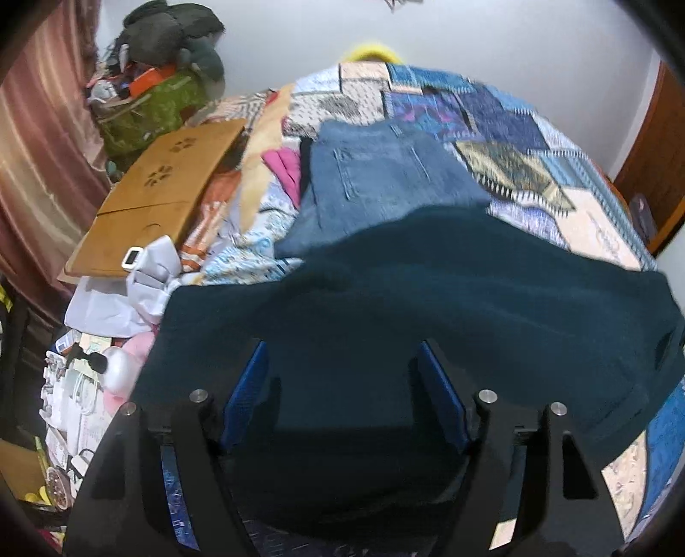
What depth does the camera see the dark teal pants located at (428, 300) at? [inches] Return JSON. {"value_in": 6.2}
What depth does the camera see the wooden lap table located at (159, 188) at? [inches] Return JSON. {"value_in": 17.8}
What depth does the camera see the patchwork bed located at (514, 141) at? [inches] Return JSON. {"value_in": 18.1}
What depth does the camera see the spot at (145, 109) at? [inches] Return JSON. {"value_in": 33.5}
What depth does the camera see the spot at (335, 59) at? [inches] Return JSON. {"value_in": 42.3}
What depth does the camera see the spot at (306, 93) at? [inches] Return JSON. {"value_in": 21.4}
